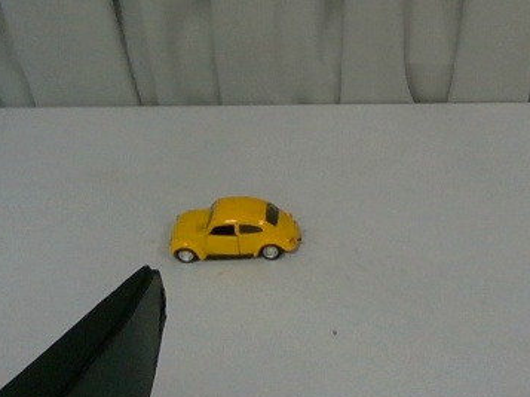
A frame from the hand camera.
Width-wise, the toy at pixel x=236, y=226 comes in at 4.4 cm.
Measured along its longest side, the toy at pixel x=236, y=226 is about 9.4 cm.
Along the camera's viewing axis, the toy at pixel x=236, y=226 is 43.0 cm out.
